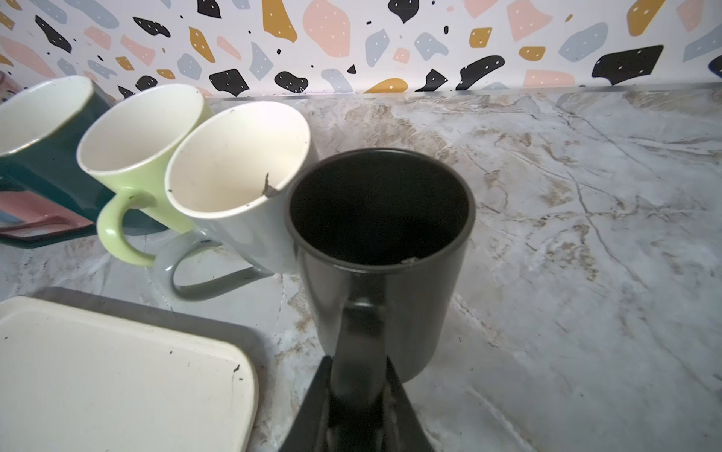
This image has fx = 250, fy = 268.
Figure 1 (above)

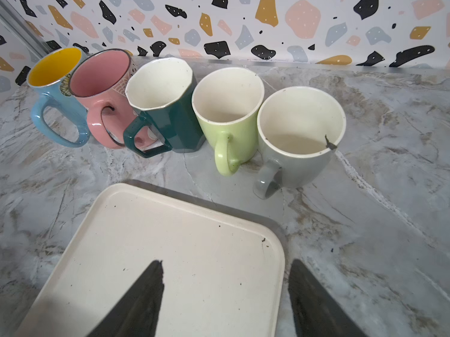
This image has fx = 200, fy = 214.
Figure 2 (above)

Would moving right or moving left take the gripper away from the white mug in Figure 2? Left.
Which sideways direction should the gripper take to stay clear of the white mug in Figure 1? Right.
